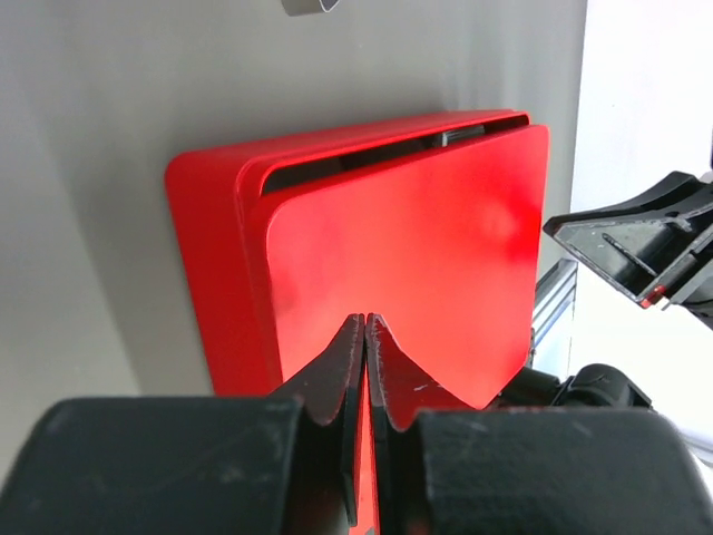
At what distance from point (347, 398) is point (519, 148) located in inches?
9.51

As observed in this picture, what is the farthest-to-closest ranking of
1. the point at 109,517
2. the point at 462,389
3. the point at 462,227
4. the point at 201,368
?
the point at 462,389
the point at 462,227
the point at 201,368
the point at 109,517

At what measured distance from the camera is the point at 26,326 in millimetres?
157

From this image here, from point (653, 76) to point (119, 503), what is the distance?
0.721 metres

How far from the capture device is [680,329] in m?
0.670

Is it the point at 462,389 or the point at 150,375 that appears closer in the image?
the point at 150,375

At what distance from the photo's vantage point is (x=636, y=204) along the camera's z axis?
0.331 metres

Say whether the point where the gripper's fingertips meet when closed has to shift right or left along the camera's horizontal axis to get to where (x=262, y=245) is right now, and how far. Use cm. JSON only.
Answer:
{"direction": "left", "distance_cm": 3.4}

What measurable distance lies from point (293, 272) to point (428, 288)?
0.095m

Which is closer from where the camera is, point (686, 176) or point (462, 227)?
point (462, 227)

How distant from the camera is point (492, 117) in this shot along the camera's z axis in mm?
270

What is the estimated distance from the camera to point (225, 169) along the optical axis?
15.7 cm

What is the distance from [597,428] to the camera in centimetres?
3.3

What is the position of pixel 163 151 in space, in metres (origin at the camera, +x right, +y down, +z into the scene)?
(-0.084, -0.049, 0.182)

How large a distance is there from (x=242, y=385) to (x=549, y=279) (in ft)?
1.862

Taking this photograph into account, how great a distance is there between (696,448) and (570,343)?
0.788 feet

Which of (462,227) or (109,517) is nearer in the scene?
(109,517)

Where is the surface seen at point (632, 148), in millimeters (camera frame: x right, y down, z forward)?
(384, -170, 612)

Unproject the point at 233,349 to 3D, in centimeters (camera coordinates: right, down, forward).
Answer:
(-5.5, 3.5, 18.5)

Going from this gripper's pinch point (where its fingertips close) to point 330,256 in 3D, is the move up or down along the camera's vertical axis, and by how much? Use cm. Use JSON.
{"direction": "up", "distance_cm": 2.3}

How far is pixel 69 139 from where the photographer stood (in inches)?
6.15

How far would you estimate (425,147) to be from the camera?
24.4 centimetres

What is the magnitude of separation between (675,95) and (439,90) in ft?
1.401

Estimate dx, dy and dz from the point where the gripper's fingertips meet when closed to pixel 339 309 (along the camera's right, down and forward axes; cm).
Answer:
(-1.0, -0.3, 2.6)

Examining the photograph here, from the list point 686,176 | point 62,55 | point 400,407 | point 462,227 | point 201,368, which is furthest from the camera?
point 686,176

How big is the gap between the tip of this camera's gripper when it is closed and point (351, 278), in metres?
0.032

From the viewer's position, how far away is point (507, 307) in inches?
12.71
